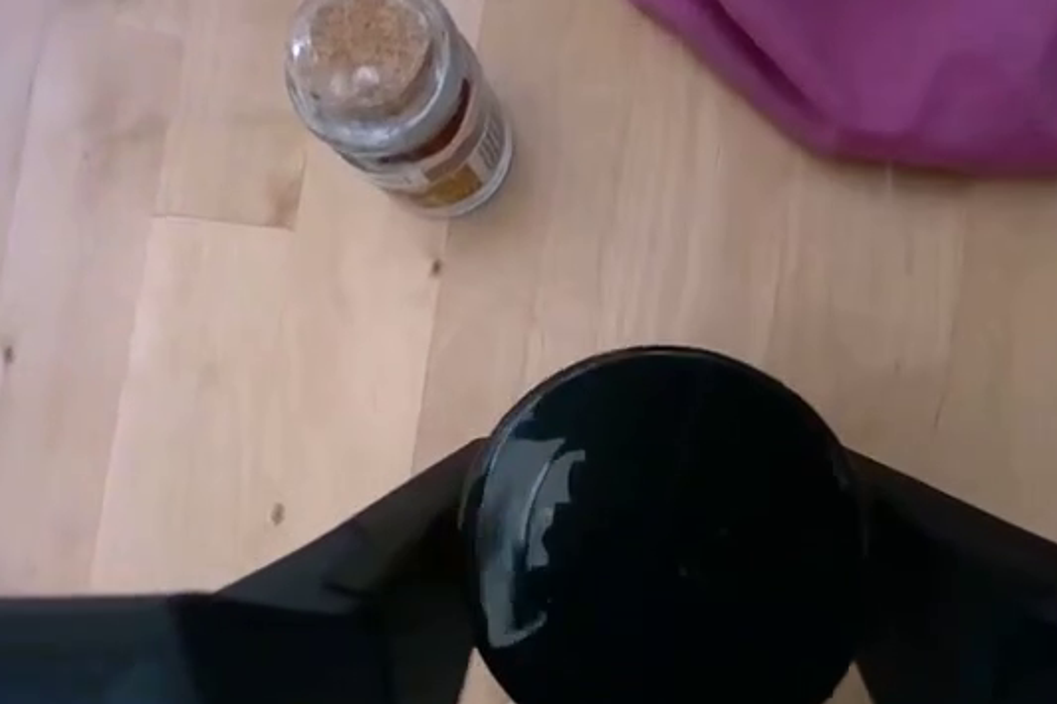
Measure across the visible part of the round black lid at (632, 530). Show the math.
Real size ≈ 4.8 cm
Opposite edges: (463, 530), (861, 530)
Size in the image = 861 - 463 = 398 px
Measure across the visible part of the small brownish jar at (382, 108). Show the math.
Real size ≈ 3.7 cm
Opposite edges: (322, 139), (476, 62)
Size in the image = √((476 - 322)² + (139 - 62)²) = 172 px
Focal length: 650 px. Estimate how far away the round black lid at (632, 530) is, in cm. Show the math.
Distance = focal length · real size / size in the image = 650 · 4.8 / 398 = 7.8 cm
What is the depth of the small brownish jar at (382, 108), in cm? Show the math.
Distance = focal length · real size / size in the image = 650 · 3.7 / 172 = 14.0 cm
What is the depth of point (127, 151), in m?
0.195
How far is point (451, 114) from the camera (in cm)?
13.8
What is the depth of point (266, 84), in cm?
19.3
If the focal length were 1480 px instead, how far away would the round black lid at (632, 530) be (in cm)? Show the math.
Distance = focal length · real size / size in the image = 1480 · 4.8 / 398 = 17.8 cm
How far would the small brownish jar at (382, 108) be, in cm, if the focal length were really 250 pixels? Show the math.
Distance = focal length · real size / size in the image = 250 · 3.7 / 172 = 5.4 cm
